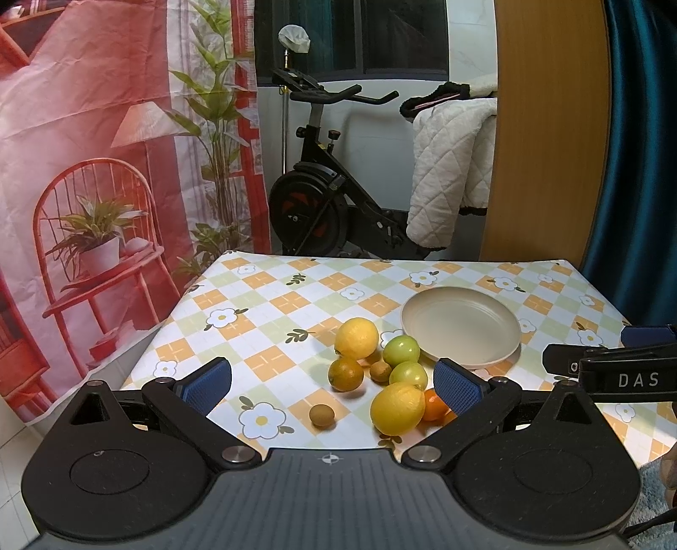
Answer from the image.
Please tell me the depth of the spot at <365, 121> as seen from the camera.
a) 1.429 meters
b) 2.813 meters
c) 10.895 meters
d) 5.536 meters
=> a) 1.429 meters
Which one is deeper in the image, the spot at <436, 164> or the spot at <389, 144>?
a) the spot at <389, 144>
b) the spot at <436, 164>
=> a) the spot at <389, 144>
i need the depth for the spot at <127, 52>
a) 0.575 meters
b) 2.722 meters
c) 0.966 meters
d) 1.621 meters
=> a) 0.575 meters
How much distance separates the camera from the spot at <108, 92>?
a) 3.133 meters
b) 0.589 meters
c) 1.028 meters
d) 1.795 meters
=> b) 0.589 meters
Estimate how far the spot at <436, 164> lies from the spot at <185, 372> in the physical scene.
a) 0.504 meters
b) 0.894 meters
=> b) 0.894 meters
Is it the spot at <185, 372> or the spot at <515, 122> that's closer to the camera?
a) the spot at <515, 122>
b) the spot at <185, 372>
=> b) the spot at <185, 372>
